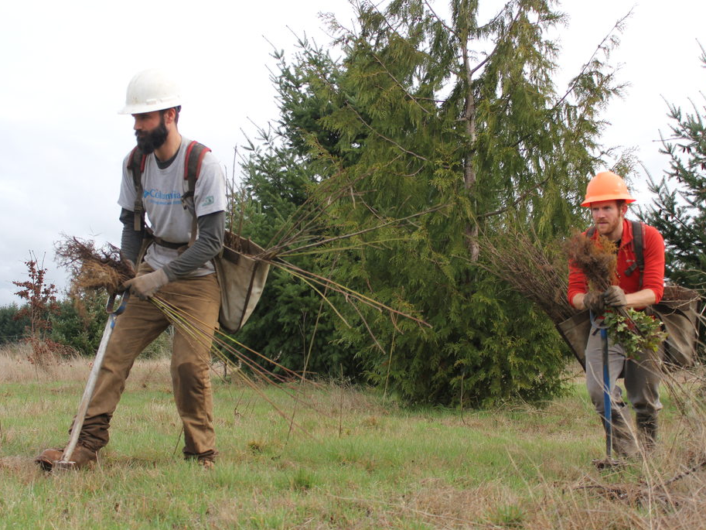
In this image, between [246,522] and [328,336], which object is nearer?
[246,522]

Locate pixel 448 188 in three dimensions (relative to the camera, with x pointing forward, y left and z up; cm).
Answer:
(820, -107, 86)

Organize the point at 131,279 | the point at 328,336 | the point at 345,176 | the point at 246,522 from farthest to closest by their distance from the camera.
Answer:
the point at 328,336 → the point at 345,176 → the point at 131,279 → the point at 246,522

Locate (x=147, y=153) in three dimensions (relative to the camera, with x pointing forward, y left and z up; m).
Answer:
(4.66, 1.32, 0.71)

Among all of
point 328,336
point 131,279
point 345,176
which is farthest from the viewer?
point 328,336

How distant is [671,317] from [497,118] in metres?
4.01

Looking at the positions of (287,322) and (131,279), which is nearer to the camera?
(131,279)

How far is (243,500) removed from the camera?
3714 mm

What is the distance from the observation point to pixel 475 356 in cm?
824

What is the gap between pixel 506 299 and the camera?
27.1ft

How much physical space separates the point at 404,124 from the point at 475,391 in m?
3.28

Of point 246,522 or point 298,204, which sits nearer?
point 246,522

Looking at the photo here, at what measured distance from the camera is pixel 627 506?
337cm

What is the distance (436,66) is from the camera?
8931mm

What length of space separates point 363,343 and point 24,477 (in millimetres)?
5594

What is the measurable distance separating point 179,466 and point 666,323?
3300 millimetres

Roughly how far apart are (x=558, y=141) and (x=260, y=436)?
4.88 metres

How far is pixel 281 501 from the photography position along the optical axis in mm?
3740

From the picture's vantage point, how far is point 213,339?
4.62 m

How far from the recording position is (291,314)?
1150 cm

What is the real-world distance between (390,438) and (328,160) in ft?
13.7

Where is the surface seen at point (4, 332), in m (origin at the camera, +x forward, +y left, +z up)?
(38.29, 18.36, -3.54)

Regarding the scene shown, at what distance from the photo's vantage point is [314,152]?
8.52 meters
